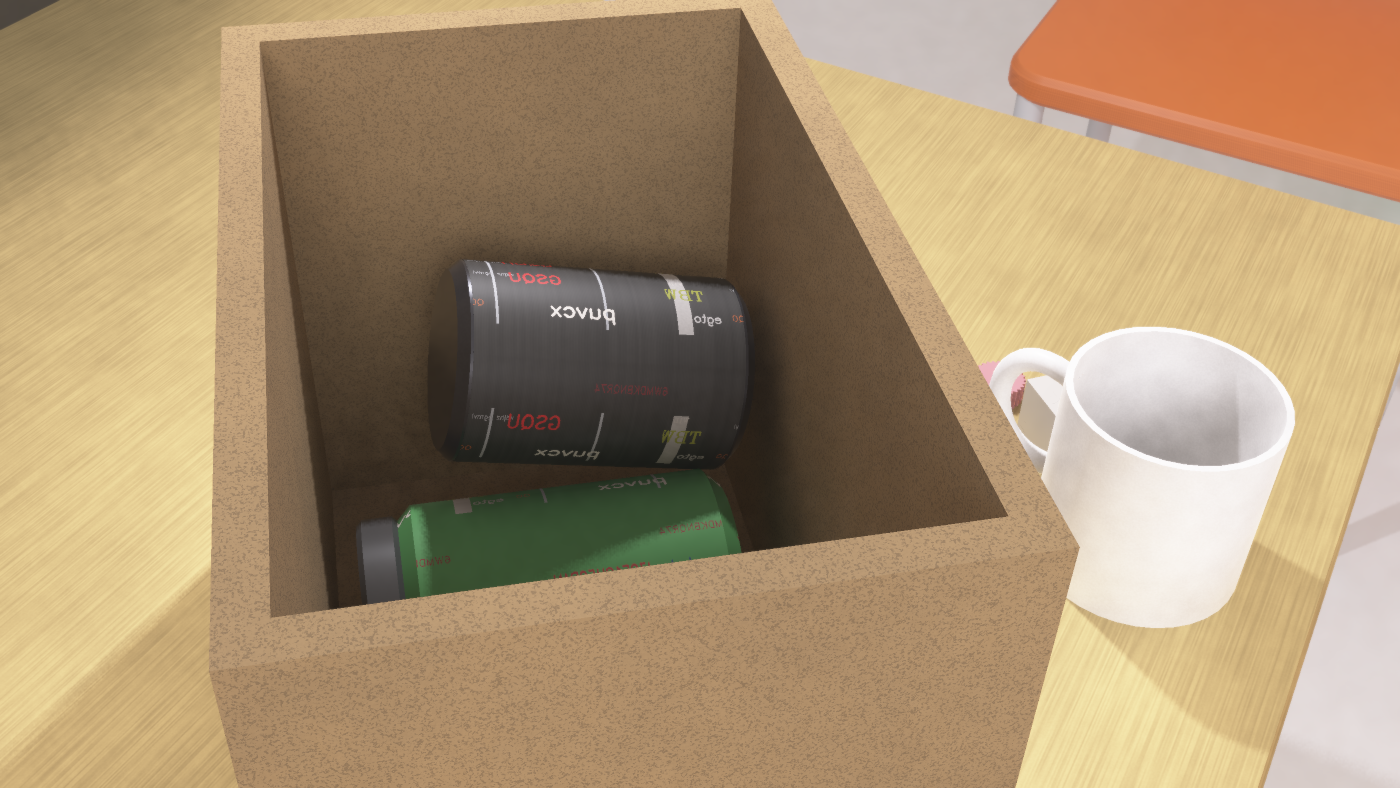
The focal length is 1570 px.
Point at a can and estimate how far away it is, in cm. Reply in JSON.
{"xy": [587, 367], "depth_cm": 55.4}
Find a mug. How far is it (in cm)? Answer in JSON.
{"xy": [1146, 505], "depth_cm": 60.9}
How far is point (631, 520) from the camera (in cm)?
56.6
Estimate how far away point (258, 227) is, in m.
0.464
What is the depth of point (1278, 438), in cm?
62.7
